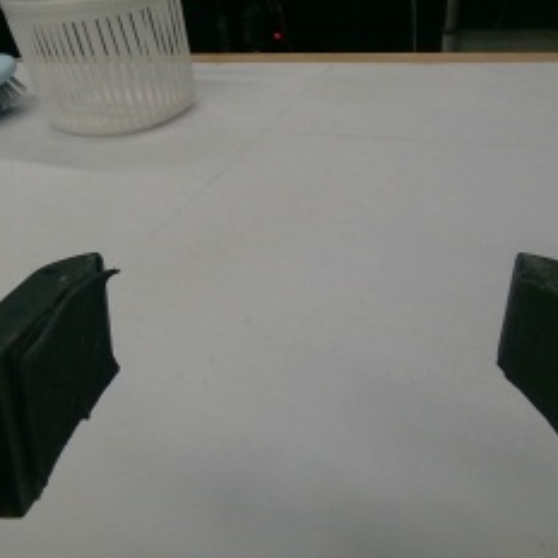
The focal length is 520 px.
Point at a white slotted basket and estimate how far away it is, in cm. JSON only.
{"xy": [99, 32], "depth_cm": 33.5}
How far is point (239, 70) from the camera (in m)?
0.480
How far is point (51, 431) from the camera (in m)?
0.075
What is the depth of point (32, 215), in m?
0.302
